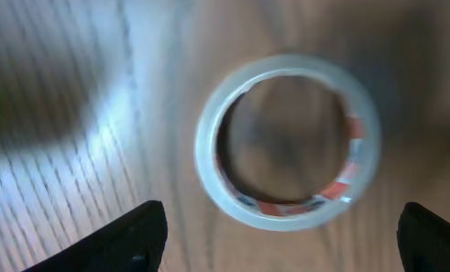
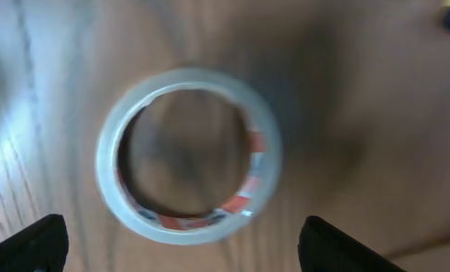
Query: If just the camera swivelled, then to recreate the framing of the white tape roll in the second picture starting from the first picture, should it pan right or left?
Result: Right.
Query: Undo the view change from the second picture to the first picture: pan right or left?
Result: Right.
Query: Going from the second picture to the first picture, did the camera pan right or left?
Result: Left.
